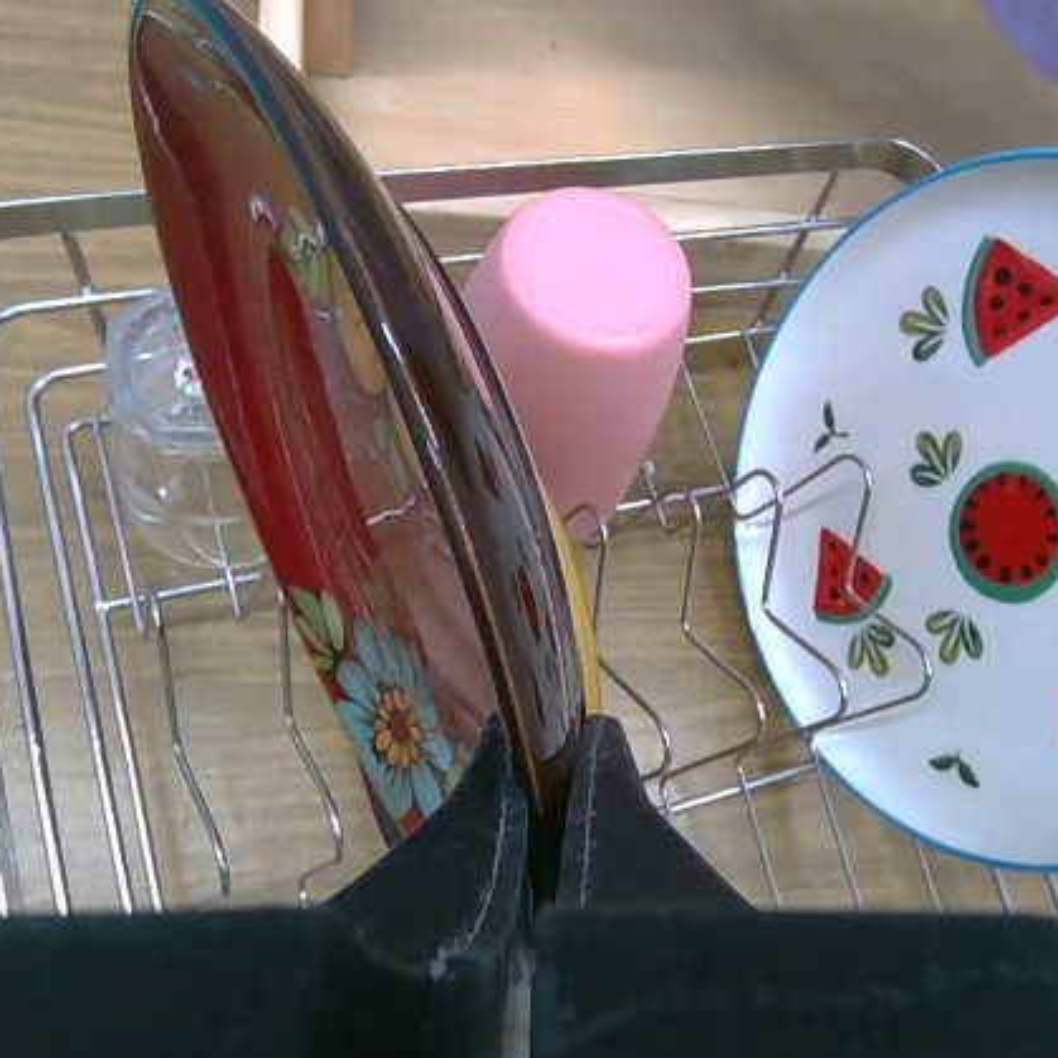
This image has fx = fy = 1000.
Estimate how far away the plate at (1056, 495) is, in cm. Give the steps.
True span ~ 19.7 cm
Opposite edges: (1056, 152), (1056, 869)
Apparent span = 869 - 152 = 717 px
Distance = focal length * true span / apparent span = 1000 * 19.7 / 717 = 27.5 cm
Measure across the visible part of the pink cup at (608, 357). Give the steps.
True span ~ 7.7 cm
Opposite edges: (540, 198), (648, 449)
Apparent span = sqrt((648 - 540)**2 + (449 - 198)**2) = 273 px
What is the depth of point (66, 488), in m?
0.34
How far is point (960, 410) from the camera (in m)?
0.30
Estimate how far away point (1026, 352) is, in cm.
28.3
